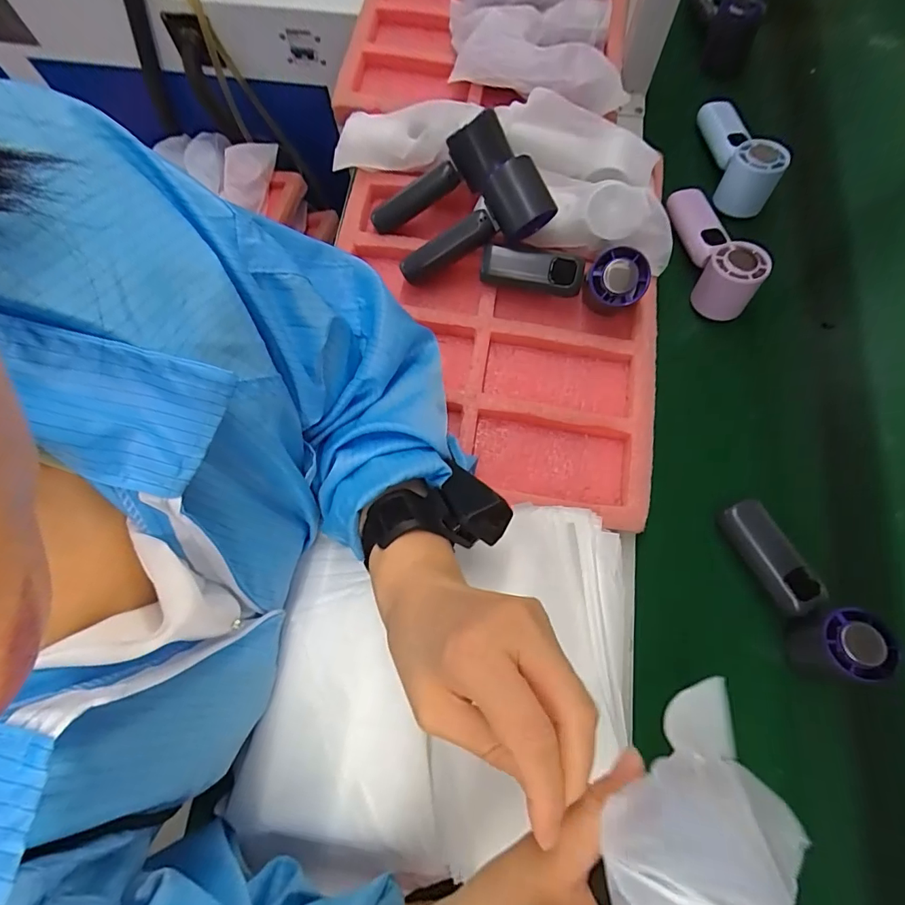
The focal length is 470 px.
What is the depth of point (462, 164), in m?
0.450
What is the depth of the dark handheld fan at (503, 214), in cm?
45.0
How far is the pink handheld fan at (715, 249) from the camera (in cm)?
48.0
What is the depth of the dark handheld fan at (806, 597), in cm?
38.8
